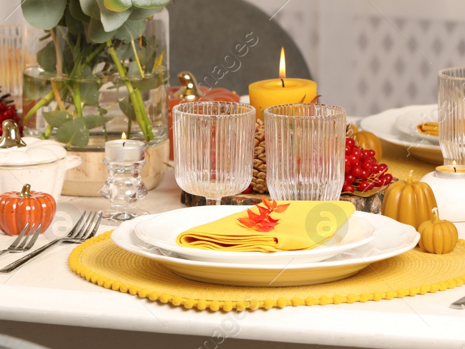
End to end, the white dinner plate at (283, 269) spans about 28cm.
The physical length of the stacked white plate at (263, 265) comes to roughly 27cm.
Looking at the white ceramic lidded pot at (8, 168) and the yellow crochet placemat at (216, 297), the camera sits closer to the yellow crochet placemat.
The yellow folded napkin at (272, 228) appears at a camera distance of 168cm.
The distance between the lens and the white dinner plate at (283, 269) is 162cm.
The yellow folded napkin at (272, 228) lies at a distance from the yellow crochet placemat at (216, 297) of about 10cm.
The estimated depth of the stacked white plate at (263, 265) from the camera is 162cm.
